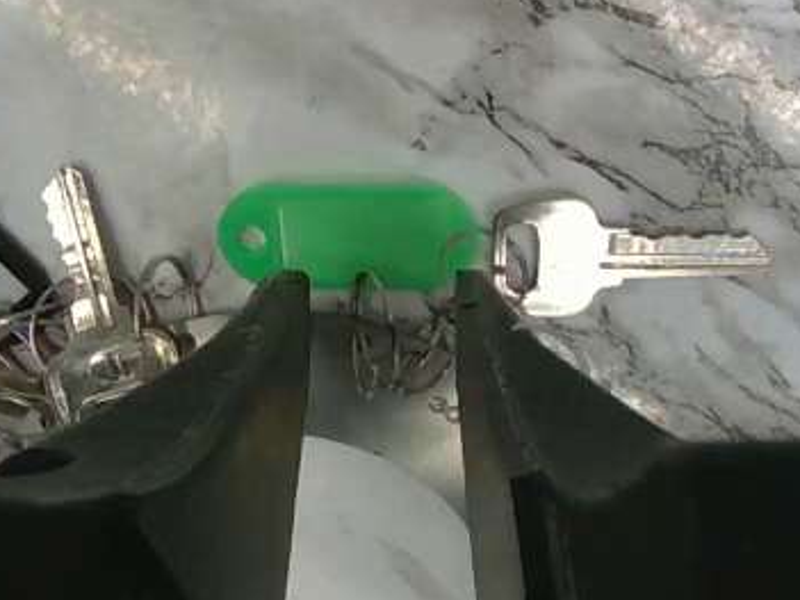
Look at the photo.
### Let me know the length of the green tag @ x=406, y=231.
approximately 4.9 cm

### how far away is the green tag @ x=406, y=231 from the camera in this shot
approximately 16.9 cm

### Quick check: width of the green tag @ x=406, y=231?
approximately 2.0 cm

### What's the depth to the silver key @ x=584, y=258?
approximately 17.2 cm

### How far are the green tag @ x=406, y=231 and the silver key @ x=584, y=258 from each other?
approximately 3.5 cm

